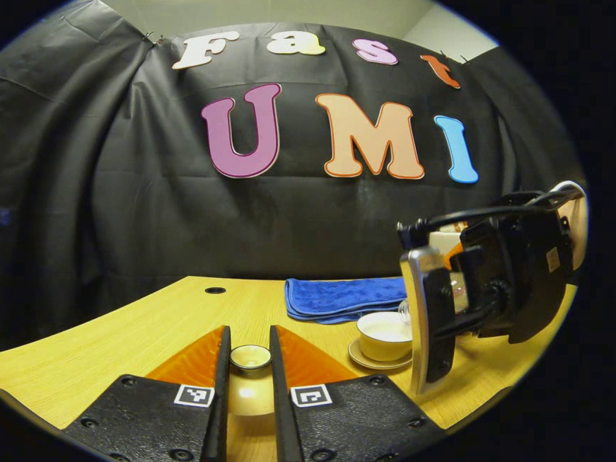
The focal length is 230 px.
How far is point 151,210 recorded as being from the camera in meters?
0.58

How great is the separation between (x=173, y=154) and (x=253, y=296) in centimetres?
55.7

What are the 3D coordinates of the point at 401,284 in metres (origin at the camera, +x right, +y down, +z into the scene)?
(0.220, 0.136, 0.482)

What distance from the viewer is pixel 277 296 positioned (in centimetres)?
52.0

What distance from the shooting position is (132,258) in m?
0.51

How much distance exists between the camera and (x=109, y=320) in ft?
0.78

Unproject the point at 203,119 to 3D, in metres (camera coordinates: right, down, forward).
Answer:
(-0.325, -0.428, 0.618)

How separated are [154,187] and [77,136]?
33.1 centimetres

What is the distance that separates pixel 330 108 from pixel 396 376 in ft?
2.44

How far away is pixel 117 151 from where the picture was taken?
449 millimetres

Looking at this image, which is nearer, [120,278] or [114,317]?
[114,317]

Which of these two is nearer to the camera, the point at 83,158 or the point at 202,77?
the point at 83,158

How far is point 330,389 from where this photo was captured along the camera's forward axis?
0.215 ft

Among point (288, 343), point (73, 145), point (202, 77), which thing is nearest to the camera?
point (288, 343)

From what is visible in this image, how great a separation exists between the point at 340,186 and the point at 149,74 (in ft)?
2.82

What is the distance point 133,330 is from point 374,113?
901 millimetres

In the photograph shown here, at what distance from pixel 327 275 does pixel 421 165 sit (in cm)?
53.0

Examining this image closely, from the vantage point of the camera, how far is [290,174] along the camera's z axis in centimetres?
65.2

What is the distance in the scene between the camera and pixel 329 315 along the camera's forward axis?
36.6 centimetres

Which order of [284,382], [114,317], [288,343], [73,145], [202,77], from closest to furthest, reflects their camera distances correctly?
[284,382]
[288,343]
[114,317]
[73,145]
[202,77]

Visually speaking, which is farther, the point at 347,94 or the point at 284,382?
the point at 347,94

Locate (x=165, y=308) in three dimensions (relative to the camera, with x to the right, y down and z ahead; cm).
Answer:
(-26.3, 17.4, 35.2)

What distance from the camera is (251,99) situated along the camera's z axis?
1.756 feet
